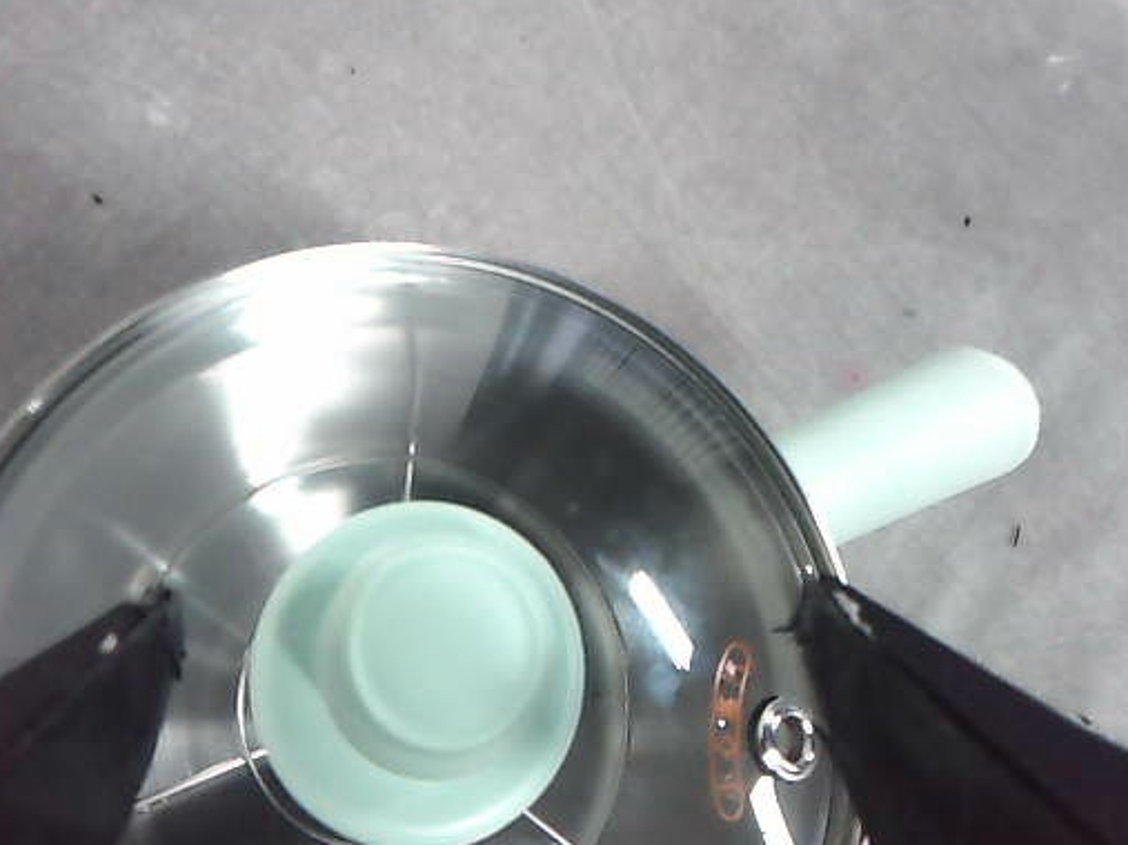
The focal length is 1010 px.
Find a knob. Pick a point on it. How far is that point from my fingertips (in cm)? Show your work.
Where the fingertips would meet: pixel (501, 612), depth ≈ 12.3 cm
Knob: pixel (417, 670), depth ≈ 12.8 cm
Ahead = object depth - fingertip depth = 12.8 - 12.3 = 0.5 cm
Right of the fingertips ≈ -1.1 cm
Down from the fingertips ≈ 0.8 cm
Straight-line distance = sqrt(ahead^2 + right^2 + down^2) = sqrt(0.5^2 + (-1.1)^2 + 0.8^2) = 1.4 cm
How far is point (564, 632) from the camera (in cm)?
14.4
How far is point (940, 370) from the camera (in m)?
0.239
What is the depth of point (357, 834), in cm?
14.1
